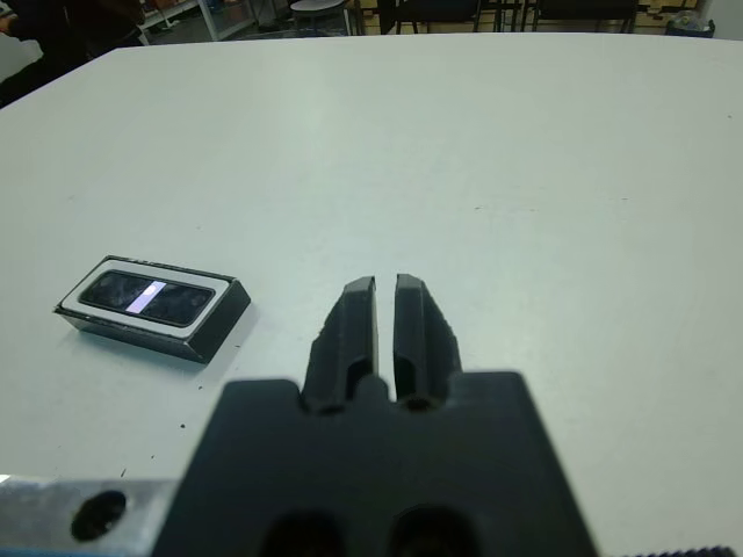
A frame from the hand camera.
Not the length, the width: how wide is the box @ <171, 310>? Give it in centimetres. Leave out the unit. 5.2
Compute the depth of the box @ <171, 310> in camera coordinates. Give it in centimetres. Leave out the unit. 19.5
